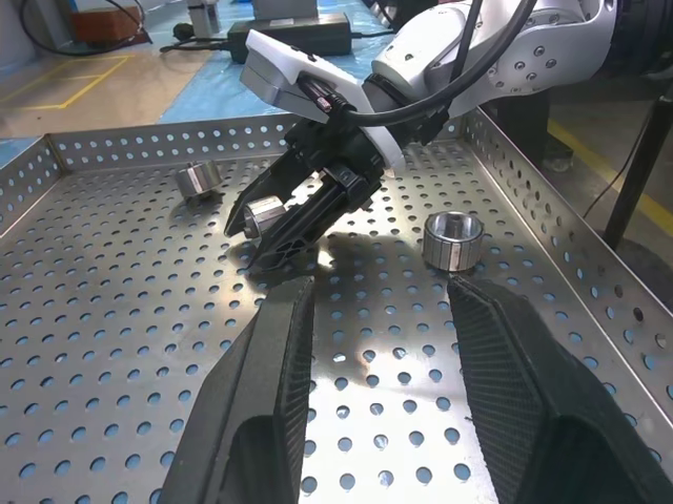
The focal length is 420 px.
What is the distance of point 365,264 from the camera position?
262 millimetres

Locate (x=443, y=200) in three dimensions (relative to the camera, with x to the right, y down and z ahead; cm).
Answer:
(8.2, -4.2, 31.4)

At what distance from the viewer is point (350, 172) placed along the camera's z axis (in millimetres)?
237

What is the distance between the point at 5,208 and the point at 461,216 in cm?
35.0

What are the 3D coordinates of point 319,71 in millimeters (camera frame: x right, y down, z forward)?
(-8, -93, 207)

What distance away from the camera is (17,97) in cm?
62.5

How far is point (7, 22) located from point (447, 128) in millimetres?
888

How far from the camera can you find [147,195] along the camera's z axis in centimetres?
35.6

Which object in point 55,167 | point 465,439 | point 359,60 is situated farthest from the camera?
point 359,60

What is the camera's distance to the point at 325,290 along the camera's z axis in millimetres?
247

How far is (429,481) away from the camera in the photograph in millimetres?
156

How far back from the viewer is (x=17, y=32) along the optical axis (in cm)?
79.5

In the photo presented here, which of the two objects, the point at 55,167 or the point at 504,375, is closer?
the point at 504,375

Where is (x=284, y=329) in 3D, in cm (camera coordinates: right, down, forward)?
(-1.0, 1.4, 7.7)

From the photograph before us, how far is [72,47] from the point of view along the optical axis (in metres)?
0.870

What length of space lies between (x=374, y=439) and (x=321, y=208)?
5.15 inches

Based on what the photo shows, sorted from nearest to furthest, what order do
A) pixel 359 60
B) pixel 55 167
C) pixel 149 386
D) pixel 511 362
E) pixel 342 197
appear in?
pixel 511 362 → pixel 149 386 → pixel 342 197 → pixel 55 167 → pixel 359 60

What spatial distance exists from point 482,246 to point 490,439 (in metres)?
0.201

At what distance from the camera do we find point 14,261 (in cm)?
29.2

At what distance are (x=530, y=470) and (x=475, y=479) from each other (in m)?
0.104

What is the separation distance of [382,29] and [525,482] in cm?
92.7

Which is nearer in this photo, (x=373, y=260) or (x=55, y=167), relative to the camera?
(x=373, y=260)

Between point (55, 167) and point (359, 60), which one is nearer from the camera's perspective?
point (55, 167)
